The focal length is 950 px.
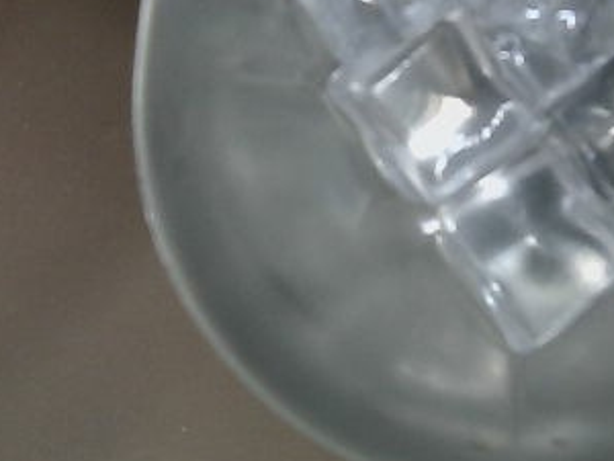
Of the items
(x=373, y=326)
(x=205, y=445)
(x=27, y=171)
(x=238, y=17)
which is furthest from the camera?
(x=205, y=445)

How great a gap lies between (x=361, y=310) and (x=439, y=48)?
1.76 inches

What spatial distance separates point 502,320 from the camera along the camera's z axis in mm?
136

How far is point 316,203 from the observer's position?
0.486 feet

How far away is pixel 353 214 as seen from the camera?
0.147 metres

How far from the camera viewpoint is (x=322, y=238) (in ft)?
0.479

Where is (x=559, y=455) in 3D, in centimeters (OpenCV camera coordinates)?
(3.2, 2.9, 11.9)

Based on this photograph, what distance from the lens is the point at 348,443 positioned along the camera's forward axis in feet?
0.410

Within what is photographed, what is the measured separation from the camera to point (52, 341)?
12.71 inches

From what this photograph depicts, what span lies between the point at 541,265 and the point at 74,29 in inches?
7.50

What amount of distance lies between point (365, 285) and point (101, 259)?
185 mm

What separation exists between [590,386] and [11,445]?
0.255m

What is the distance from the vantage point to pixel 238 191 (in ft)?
0.490

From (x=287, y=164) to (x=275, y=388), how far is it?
0.120ft

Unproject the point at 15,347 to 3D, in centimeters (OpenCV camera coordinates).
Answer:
(-9.3, 3.8, 32.4)

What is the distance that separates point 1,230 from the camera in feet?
1.019

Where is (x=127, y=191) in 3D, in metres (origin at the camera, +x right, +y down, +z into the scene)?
(-0.055, -0.012, 0.304)

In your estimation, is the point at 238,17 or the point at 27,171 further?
the point at 27,171

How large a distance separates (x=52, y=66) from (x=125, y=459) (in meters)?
0.135

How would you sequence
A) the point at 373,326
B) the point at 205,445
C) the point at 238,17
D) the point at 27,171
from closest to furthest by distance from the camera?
the point at 373,326 → the point at 238,17 → the point at 27,171 → the point at 205,445

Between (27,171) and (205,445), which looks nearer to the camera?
(27,171)

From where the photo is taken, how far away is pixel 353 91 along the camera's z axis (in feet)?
0.500

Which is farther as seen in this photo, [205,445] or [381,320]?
[205,445]
